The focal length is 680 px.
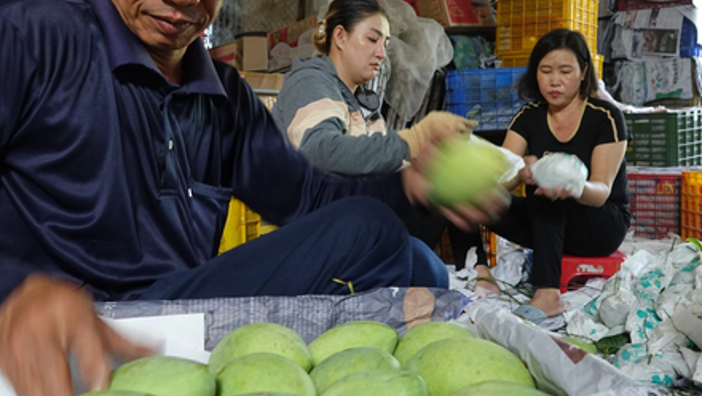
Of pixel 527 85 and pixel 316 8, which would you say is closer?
pixel 527 85

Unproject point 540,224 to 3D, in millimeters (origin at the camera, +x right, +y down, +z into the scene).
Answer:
(993, 137, 3561)

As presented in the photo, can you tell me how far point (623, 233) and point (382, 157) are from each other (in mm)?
2033

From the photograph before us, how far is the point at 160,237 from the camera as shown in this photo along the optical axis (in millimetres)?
1377

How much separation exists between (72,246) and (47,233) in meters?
0.05

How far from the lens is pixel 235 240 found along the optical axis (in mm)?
3543

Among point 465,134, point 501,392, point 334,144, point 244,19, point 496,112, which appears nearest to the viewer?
point 501,392

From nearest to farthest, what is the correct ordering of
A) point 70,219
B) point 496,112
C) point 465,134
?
point 70,219 → point 465,134 → point 496,112

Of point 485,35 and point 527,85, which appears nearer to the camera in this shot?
point 527,85

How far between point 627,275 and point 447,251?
1.85 meters

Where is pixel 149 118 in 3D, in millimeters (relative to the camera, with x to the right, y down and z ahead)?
(-391, -155, 1342)

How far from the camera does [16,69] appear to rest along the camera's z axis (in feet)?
3.77

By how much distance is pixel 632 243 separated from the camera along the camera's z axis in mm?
4684

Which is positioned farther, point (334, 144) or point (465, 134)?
point (334, 144)

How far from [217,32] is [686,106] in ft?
16.6

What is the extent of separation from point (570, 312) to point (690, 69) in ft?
14.3

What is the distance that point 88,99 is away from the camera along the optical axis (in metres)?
1.26

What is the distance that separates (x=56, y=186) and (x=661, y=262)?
2.42 meters

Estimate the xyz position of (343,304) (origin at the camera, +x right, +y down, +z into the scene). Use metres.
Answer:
(-0.01, 0.19, 1.23)

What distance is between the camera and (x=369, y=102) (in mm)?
3584

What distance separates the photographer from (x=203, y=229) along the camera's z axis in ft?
4.97

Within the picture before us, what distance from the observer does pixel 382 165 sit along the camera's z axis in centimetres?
229

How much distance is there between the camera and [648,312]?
8.46 feet
